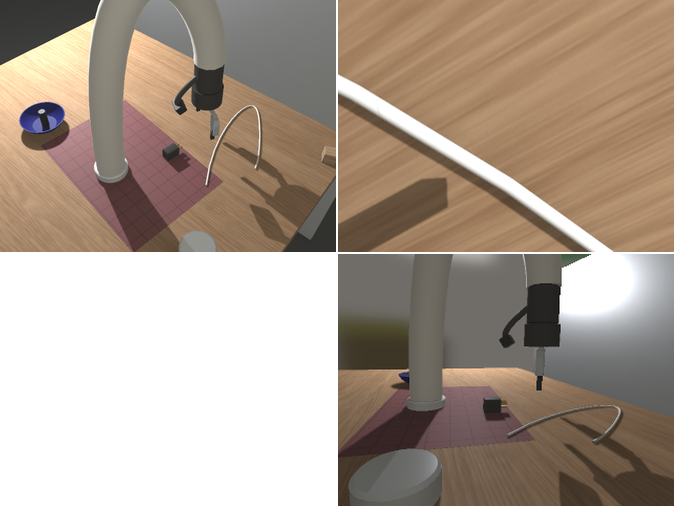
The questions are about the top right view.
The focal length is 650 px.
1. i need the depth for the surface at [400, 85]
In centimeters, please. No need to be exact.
18 cm
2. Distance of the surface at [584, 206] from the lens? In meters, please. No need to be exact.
0.20 m
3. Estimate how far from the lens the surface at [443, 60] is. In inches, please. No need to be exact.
7 in
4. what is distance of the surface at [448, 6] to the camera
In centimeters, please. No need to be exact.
16 cm
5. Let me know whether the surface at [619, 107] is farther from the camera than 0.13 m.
yes
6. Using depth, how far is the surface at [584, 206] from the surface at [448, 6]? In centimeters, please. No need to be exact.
8 cm
